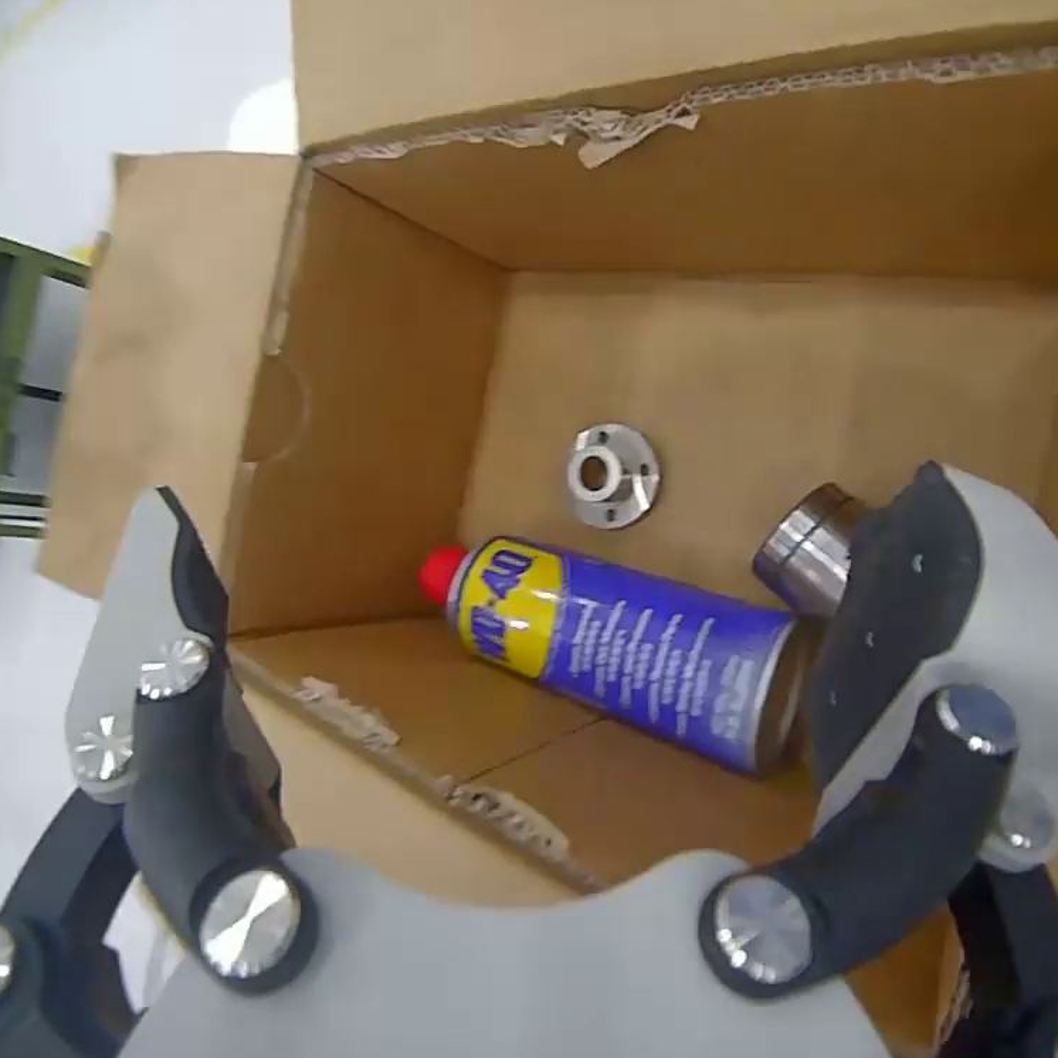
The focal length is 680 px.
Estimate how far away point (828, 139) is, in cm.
19.1
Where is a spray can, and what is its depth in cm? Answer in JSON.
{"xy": [633, 658], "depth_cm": 28.5}
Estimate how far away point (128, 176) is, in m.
0.336
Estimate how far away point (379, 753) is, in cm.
24.5
